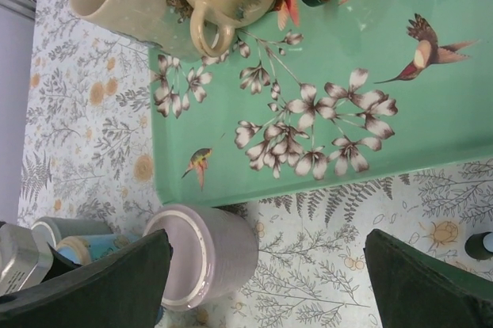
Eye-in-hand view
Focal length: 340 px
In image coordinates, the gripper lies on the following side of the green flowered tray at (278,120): left.
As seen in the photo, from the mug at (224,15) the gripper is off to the right.
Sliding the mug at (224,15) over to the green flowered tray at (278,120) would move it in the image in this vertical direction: down.
